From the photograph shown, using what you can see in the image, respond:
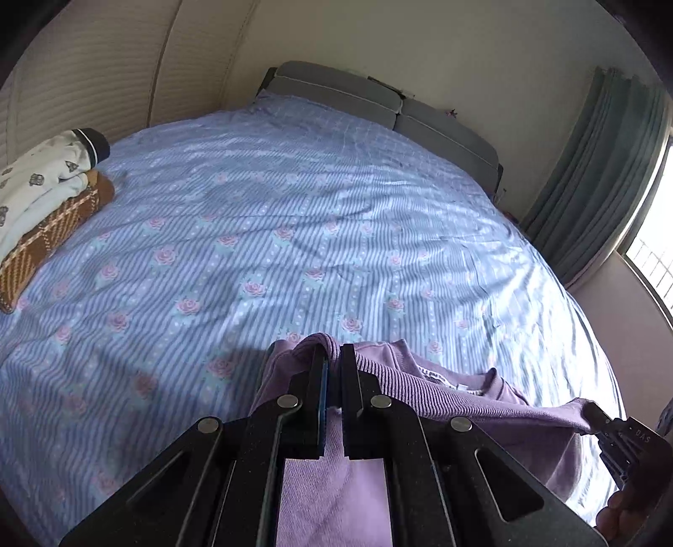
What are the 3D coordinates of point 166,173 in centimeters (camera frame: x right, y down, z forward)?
(-28.1, -19.1, 34.1)

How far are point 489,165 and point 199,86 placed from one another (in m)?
2.202

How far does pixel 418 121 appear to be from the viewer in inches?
57.17

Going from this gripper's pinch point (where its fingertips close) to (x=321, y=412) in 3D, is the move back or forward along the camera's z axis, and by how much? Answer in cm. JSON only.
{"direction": "back", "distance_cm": 5.6}

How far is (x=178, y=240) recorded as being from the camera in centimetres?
24.6

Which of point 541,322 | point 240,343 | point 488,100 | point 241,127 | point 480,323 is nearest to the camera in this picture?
point 240,343

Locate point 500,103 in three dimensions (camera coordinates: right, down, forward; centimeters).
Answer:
(139.7, -152.0, 140.2)

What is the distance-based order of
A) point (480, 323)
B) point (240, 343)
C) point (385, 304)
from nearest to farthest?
point (240, 343) → point (385, 304) → point (480, 323)

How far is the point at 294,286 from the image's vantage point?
0.865 ft

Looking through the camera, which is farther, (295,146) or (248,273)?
(295,146)

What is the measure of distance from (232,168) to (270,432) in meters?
0.466

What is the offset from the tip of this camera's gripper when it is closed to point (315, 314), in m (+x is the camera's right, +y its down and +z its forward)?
(-0.017, -0.007, 0.122)

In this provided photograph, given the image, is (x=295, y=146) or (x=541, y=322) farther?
(x=295, y=146)

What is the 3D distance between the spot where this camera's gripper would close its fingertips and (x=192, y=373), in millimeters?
118

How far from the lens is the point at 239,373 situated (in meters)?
0.184

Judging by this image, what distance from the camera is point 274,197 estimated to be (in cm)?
38.3

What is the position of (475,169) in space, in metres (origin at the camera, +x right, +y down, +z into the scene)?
(1.034, -0.843, 1.528)

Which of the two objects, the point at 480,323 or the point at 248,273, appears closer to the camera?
the point at 248,273

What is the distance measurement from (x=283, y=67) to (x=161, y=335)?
6.364 feet

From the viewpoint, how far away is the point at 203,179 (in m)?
0.360

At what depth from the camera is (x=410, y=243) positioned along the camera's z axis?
0.406 m

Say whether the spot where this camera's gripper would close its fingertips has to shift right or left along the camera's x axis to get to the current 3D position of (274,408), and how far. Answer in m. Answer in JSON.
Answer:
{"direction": "left", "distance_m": 0.018}

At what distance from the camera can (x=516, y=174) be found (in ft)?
5.722

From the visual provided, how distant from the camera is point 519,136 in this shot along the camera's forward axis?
5.006 feet

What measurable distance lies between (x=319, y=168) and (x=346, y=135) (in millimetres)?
677

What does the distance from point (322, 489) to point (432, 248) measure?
0.400 metres

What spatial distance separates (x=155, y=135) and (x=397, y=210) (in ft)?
2.107
